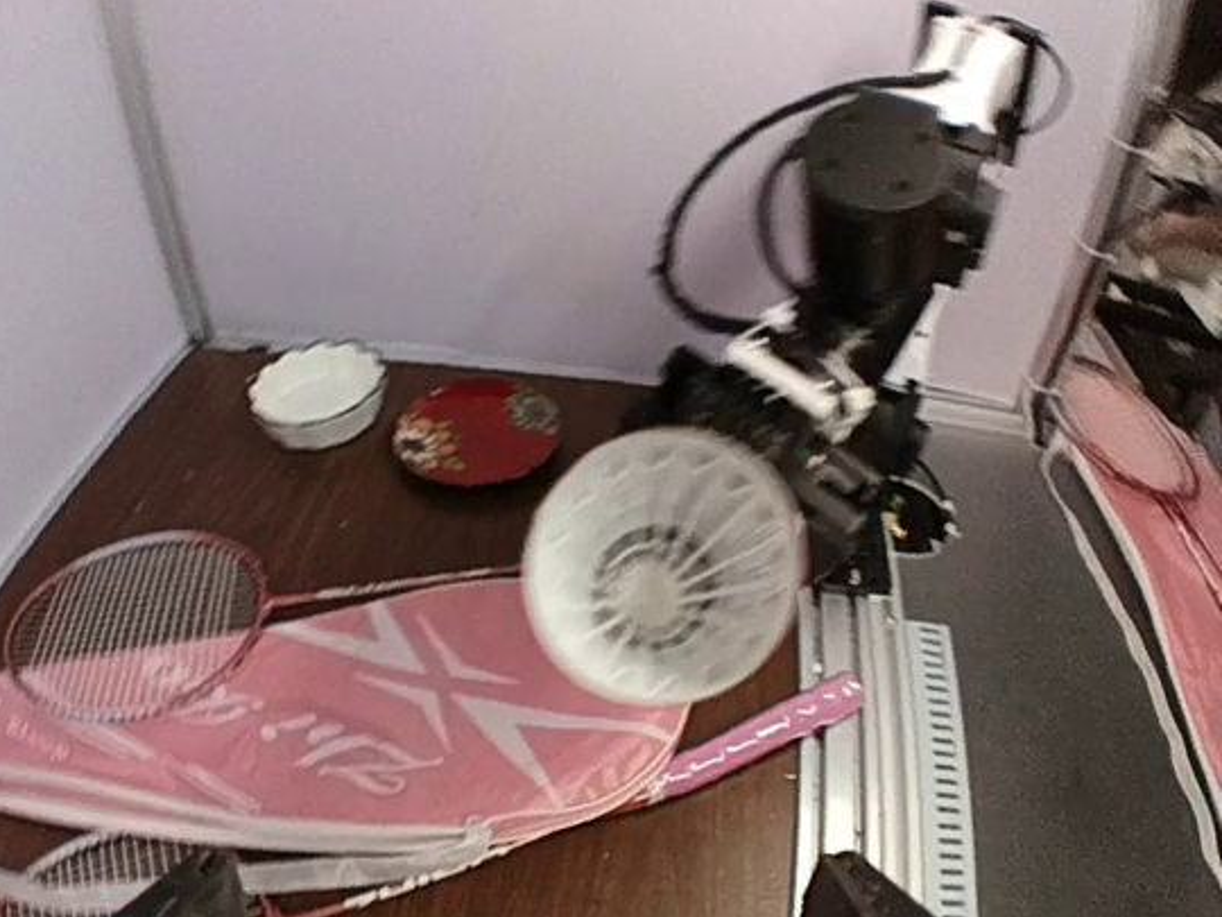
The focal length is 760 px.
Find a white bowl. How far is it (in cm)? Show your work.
Pixel: (313, 399)
Endpoints: (255, 416), (385, 376)
Size in the image = √((385 - 255)² + (416 - 376)²) = 136 px
Actual size ≈ 13.3 cm
Depth = focal length × actual size / size in the image = 760 × 13.3 / 136 = 74.3 cm
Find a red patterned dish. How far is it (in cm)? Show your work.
Pixel: (469, 433)
Endpoints: (394, 432), (560, 432)
Size in the image = 560 - 394 = 166 px
Actual size ≈ 15.6 cm
Depth = focal length × actual size / size in the image = 760 × 15.6 / 166 = 71.4 cm
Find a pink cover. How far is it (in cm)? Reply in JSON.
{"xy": [415, 712], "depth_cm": 50.5}
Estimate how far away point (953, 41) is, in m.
0.375
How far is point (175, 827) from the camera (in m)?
0.435
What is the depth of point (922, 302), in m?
0.300
